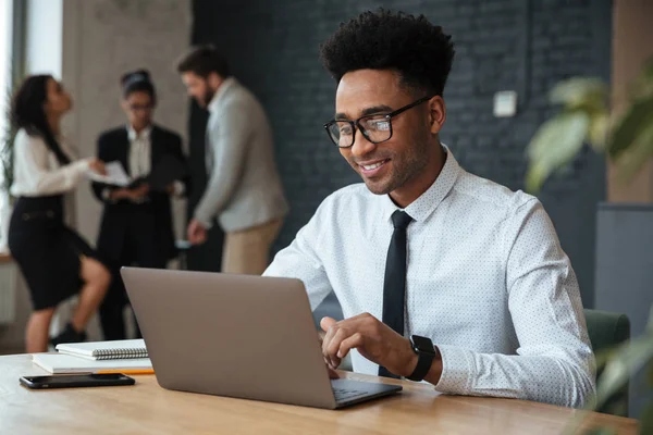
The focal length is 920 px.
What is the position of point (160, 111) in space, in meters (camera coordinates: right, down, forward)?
(-1.22, -0.78, 6.74)

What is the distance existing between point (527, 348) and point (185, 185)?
12.9 ft

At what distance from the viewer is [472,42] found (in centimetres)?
557

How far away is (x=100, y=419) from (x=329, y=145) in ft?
16.8

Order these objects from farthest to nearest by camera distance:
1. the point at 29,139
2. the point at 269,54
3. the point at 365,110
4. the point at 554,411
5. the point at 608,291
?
the point at 269,54 > the point at 29,139 > the point at 608,291 > the point at 365,110 > the point at 554,411

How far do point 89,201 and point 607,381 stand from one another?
6220mm

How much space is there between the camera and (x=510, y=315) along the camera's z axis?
69.4 inches

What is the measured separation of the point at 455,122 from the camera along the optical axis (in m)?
5.62

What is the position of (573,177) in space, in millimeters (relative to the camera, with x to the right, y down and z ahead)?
(1394, -225, 5195)

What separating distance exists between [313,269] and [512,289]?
0.50m

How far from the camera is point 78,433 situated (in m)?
1.19

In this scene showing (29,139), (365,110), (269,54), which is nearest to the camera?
(365,110)

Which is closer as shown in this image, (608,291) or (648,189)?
(608,291)

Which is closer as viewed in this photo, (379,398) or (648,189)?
(379,398)

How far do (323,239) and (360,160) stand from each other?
0.89 feet

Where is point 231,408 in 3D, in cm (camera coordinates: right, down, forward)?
(-14, 28, 134)

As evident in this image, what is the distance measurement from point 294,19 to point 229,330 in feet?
17.7

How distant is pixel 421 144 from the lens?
1.84m

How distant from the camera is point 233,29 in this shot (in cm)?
686

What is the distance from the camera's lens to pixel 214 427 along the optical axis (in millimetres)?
1219

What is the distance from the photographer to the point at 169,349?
1.45 m

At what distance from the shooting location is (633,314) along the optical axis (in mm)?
3695

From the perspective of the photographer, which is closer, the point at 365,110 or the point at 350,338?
the point at 350,338
